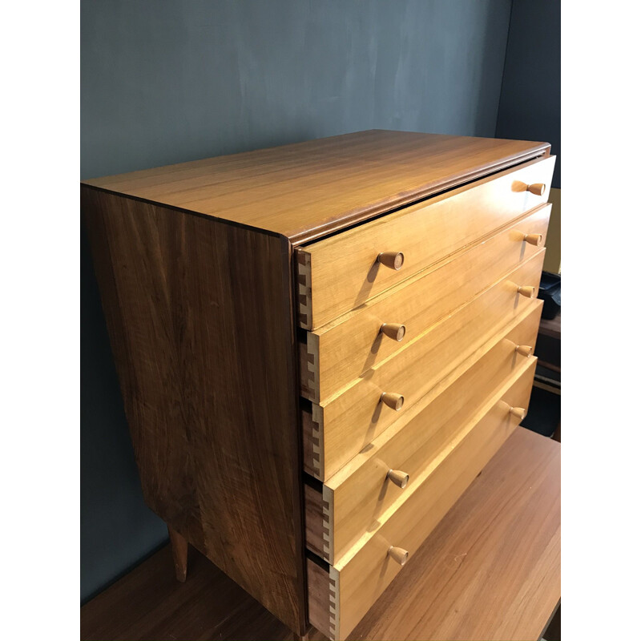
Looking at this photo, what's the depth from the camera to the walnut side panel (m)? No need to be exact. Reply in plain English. The range from the camera to the walnut side panel is 1.5 meters.
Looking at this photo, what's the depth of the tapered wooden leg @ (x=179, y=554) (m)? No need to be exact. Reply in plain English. The range from the camera to the tapered wooden leg @ (x=179, y=554) is 1.8 meters.
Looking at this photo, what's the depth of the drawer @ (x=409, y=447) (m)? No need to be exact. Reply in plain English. The range from the camera to the drawer @ (x=409, y=447) is 1.6 meters.
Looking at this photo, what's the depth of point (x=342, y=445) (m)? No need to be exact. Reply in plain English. The range from the camera to point (x=342, y=445) is 1.4 meters.
